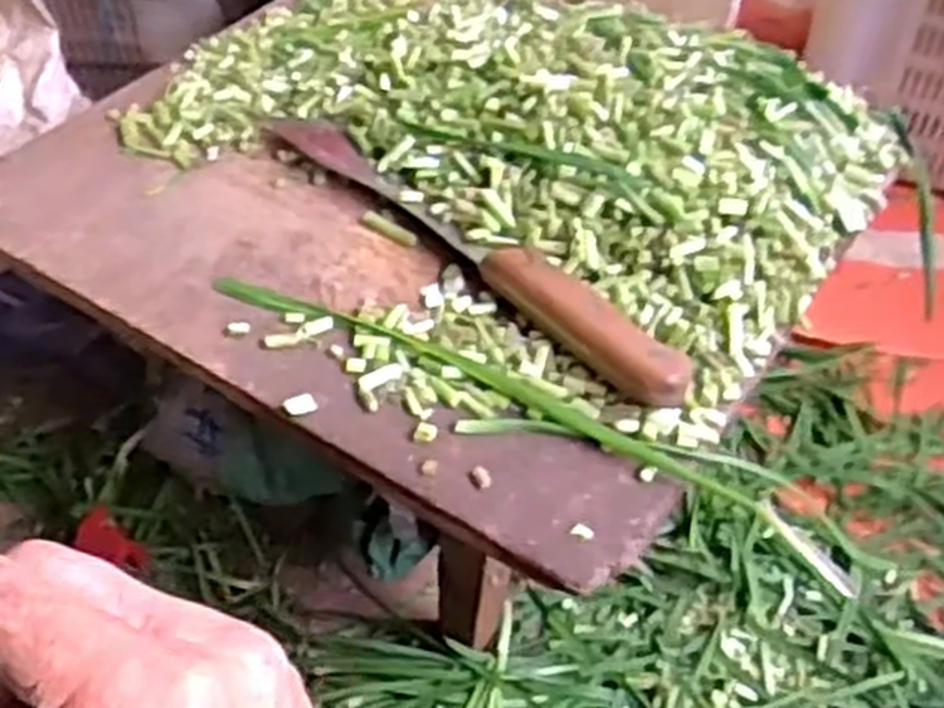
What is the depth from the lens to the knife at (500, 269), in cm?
58.4
